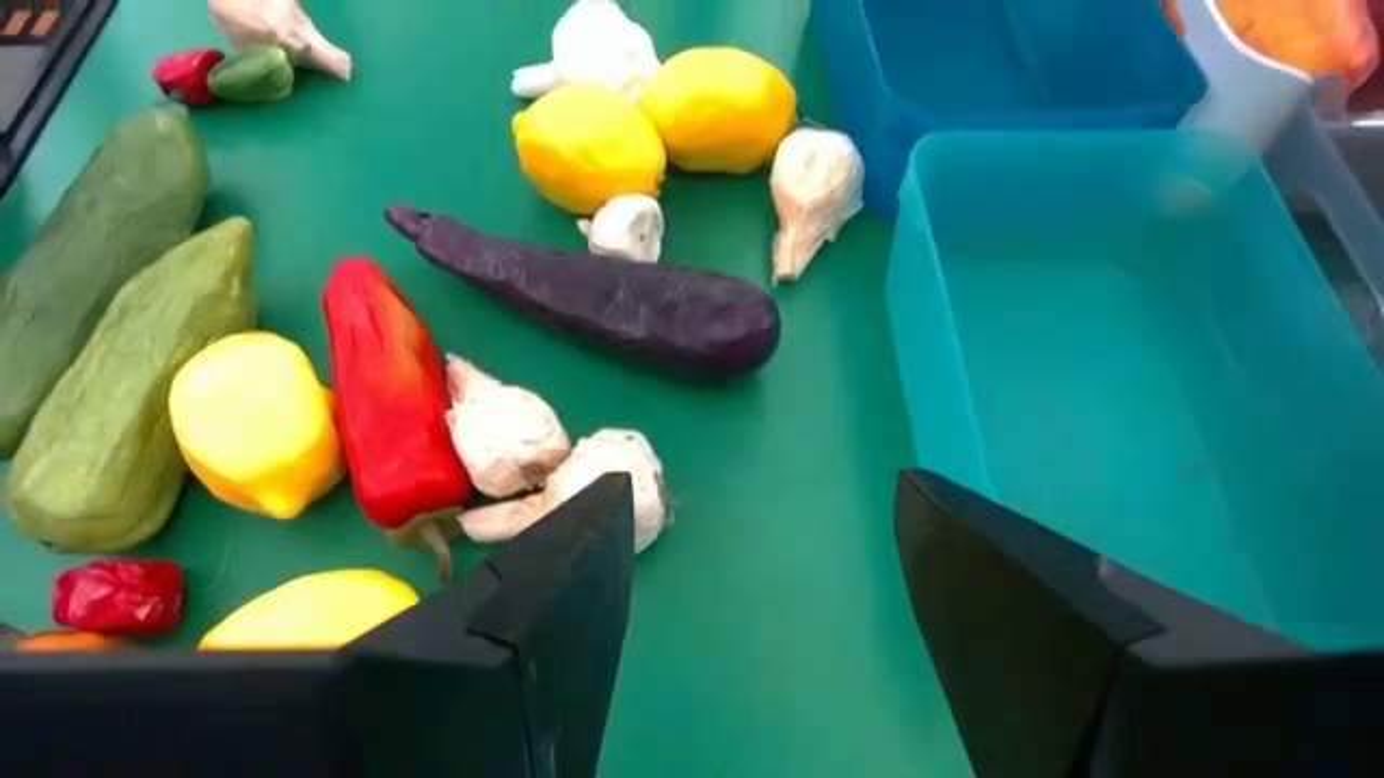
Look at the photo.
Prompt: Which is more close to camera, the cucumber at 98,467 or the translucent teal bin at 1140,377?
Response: cucumber

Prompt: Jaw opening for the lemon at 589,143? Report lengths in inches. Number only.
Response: 2.3

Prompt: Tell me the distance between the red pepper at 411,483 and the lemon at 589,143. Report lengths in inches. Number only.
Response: 6.0

